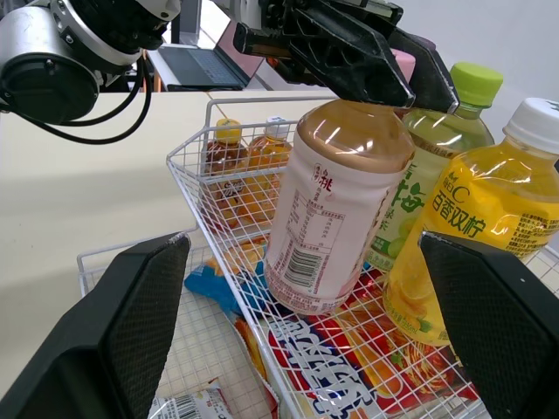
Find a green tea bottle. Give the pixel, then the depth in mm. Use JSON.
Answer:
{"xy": [437, 140], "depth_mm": 219}

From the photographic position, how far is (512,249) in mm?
175

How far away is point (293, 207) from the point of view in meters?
0.190

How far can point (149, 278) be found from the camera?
0.236 feet

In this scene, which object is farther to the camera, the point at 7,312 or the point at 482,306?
the point at 7,312

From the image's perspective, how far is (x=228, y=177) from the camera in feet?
1.283

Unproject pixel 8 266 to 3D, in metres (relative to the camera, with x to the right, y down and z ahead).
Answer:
(-0.303, 0.059, 0.370)

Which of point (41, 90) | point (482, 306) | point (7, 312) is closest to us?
point (482, 306)

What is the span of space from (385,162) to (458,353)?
9.7 centimetres

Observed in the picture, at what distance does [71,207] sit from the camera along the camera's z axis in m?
0.449

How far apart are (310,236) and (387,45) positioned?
10.5cm

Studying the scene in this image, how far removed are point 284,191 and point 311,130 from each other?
0.143 feet

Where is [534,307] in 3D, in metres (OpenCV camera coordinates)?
(0.045, 0.017, 0.061)

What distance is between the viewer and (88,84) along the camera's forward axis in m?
0.257

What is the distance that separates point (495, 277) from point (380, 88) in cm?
7.2

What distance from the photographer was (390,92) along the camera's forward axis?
111 millimetres

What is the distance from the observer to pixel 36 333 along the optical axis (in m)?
0.324
